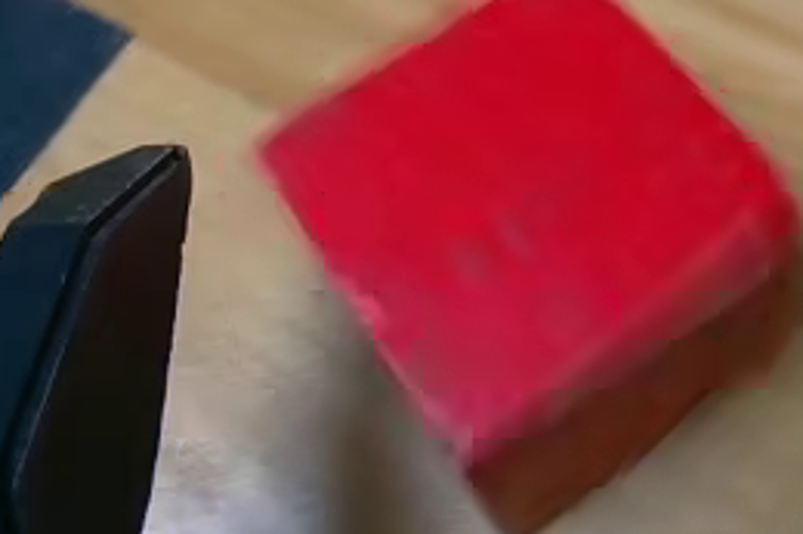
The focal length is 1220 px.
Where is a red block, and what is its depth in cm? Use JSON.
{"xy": [557, 236], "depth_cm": 11.3}
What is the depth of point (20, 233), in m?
0.10
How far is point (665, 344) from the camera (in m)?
0.11
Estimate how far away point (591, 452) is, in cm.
12.4
